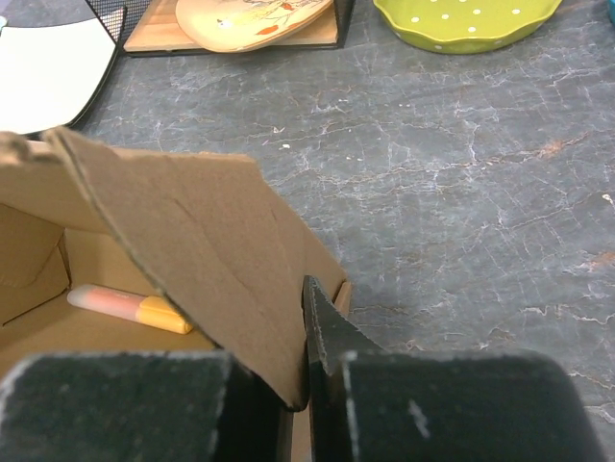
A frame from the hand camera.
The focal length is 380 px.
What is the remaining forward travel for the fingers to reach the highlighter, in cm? 6.5
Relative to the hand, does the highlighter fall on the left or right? left
